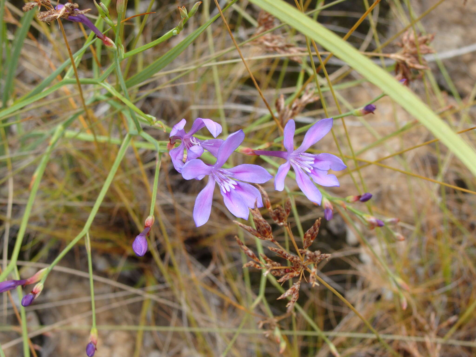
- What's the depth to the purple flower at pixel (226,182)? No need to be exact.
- 11 centimetres
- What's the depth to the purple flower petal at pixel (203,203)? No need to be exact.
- 11 centimetres
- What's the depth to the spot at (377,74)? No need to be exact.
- 7 centimetres
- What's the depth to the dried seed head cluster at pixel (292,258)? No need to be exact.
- 11 centimetres
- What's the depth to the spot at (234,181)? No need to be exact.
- 11 centimetres
